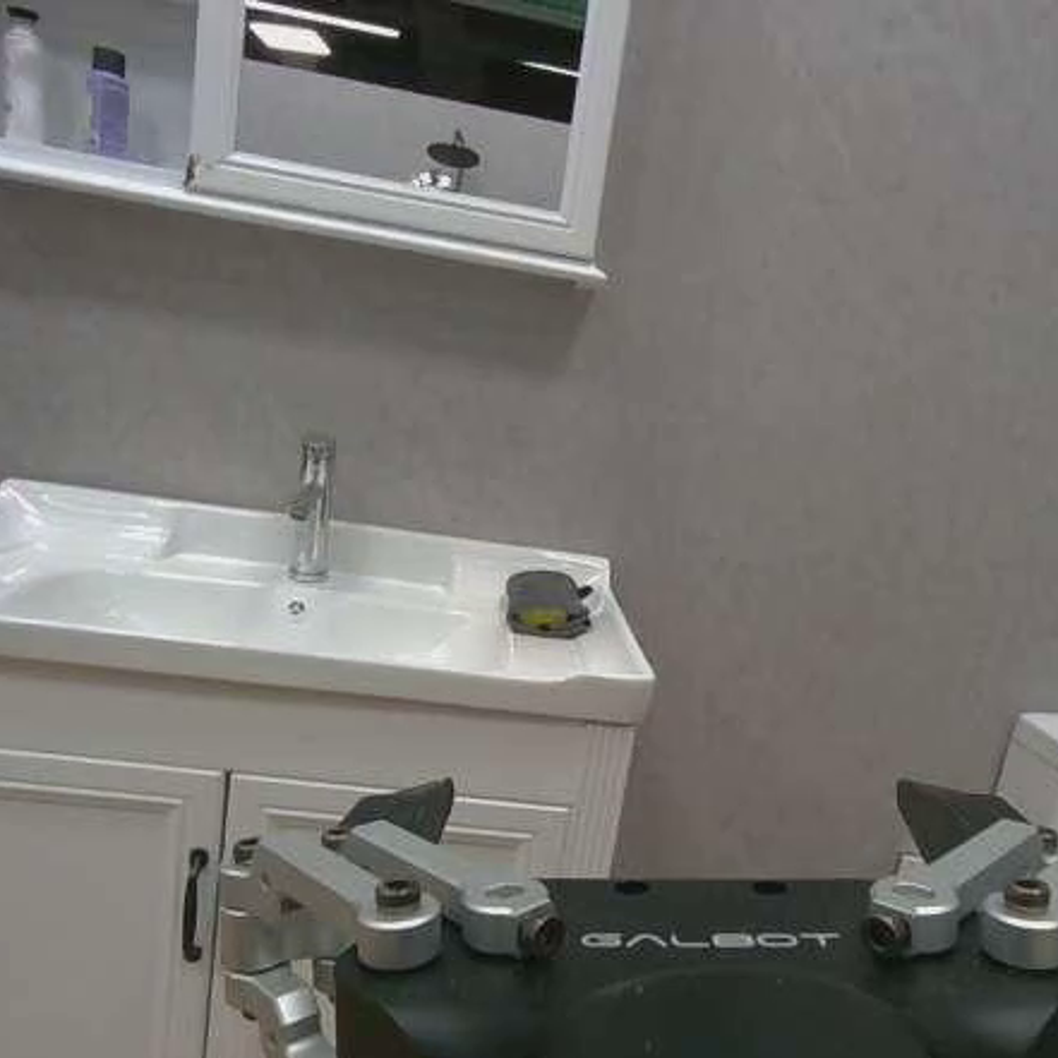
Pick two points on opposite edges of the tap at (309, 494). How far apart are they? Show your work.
Actual size ≈ 19.5 cm
Endpoints: (304, 582), (313, 436)
Size in the image = sqrt((313 - 304)^2 + (582 - 436)^2) = 146 px
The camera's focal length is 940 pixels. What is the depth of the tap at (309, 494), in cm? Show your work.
Distance from the camera = focal length * actual size / size in the image = 940 * 19.5 / 146 = 125.5 cm
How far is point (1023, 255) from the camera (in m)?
1.326
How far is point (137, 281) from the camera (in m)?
1.206
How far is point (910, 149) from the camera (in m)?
1.275
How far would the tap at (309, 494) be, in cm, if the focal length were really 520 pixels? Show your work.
Distance from the camera = focal length * actual size / size in the image = 520 * 19.5 / 146 = 69.5 cm
